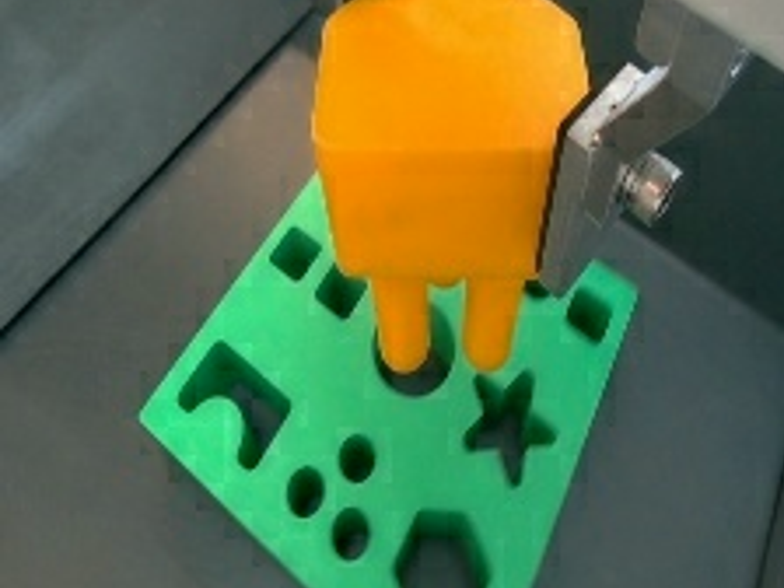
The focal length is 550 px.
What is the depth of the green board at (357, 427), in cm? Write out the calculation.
True span ≈ 23.9 cm
Edge pixels: (176, 361), (560, 503)
Apparent span = sqrt((560 - 176)^2 + (503 - 361)^2) = 409 px
Depth = focal length * true span / apparent span = 550 * 23.9 / 409 = 32.1 cm
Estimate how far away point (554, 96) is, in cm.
12.2
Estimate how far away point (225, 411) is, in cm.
32.4
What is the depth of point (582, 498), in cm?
36.1
